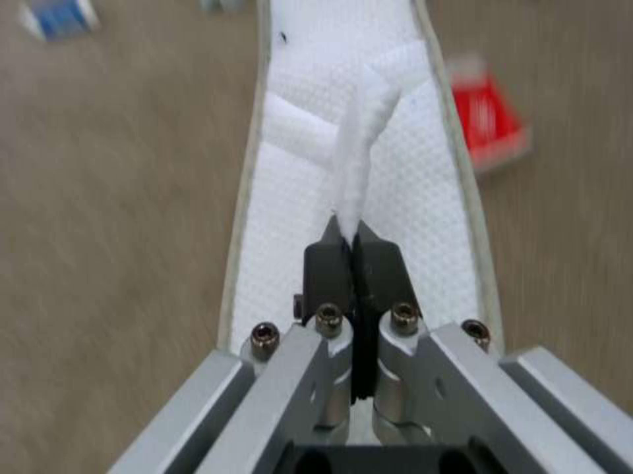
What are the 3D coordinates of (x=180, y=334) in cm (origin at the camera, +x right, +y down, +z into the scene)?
(-14.2, 7.7, 32.8)

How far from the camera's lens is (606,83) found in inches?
21.60

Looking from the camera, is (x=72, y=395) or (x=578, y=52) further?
(x=578, y=52)

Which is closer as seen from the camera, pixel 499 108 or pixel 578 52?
pixel 499 108

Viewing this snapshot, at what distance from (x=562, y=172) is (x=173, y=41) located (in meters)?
0.71

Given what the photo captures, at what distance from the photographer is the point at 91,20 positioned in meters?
0.66

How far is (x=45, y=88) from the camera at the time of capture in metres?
0.56

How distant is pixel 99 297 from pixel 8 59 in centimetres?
53.9

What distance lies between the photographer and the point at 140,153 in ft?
1.54

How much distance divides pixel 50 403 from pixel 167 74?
444 millimetres

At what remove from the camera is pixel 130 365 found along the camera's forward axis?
1.024 feet

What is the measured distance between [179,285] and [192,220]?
0.240ft

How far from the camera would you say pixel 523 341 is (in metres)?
0.32

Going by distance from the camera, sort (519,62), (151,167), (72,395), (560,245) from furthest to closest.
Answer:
1. (519,62)
2. (151,167)
3. (560,245)
4. (72,395)

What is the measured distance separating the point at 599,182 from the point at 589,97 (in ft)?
0.56

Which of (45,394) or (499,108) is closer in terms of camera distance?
(45,394)

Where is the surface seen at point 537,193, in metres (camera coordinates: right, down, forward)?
(0.294, -0.042, 0.420)

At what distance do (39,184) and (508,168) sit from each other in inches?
25.88

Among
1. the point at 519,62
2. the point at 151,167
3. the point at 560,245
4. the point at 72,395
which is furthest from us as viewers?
the point at 519,62

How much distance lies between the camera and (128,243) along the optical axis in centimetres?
38.6

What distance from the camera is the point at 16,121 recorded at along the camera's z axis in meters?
0.51

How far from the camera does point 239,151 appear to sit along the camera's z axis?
468 mm

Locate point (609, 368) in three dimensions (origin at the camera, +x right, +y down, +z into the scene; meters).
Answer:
(0.284, 0.097, 0.305)
